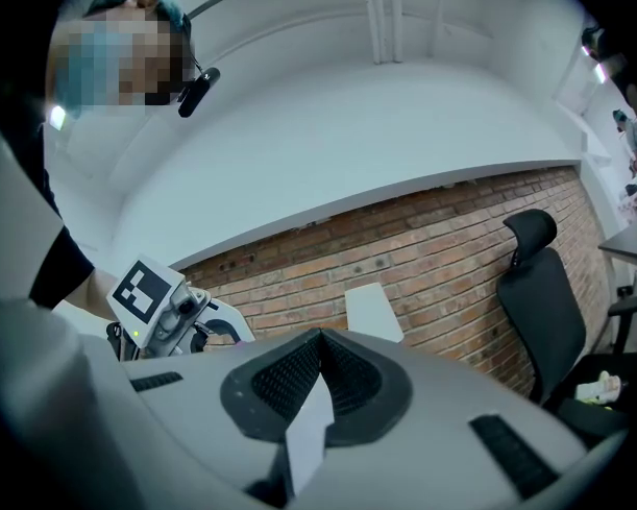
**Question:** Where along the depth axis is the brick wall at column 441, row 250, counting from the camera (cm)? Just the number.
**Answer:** 52.1

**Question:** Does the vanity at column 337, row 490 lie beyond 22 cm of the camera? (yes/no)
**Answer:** Not in this picture

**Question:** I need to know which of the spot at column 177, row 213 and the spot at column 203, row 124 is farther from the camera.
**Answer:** spot at column 203, row 124

